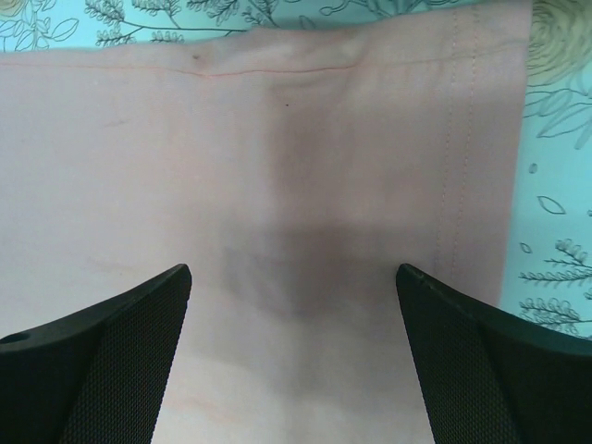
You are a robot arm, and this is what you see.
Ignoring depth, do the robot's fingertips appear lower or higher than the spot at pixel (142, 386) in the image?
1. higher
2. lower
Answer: 1
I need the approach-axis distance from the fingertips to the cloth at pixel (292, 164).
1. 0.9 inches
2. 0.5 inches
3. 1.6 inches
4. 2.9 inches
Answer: 3
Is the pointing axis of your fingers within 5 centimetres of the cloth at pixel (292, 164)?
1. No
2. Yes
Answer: 2
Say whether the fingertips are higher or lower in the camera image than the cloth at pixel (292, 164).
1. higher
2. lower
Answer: 2
